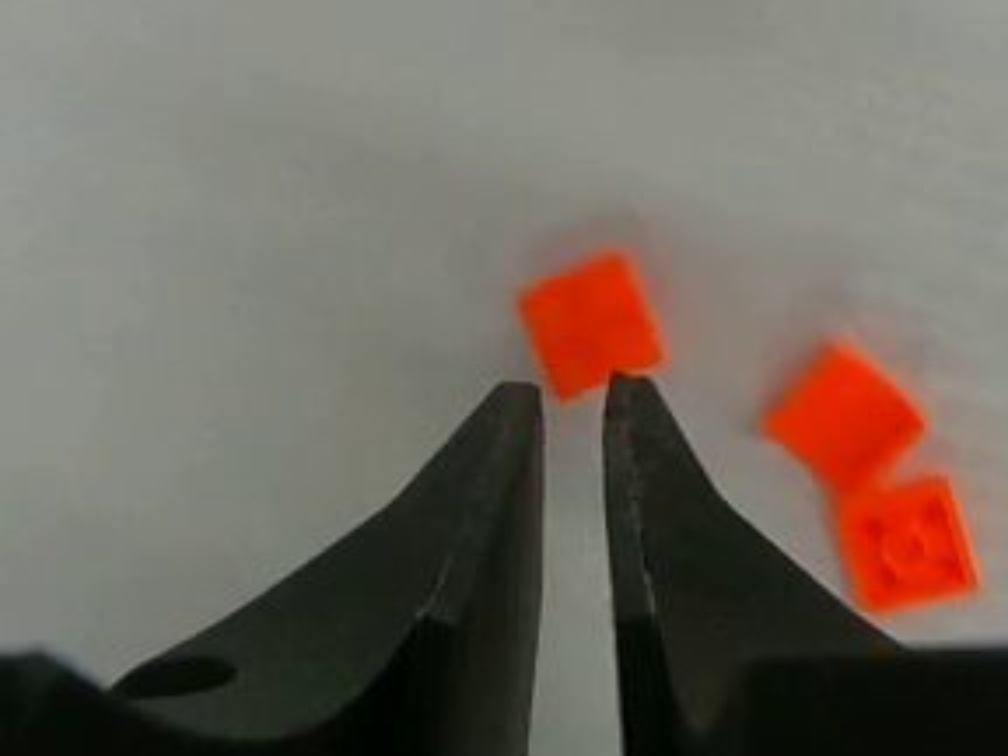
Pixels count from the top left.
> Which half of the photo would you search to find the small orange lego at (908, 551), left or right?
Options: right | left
right
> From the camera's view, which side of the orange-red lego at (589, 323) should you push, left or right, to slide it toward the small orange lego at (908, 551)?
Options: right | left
left
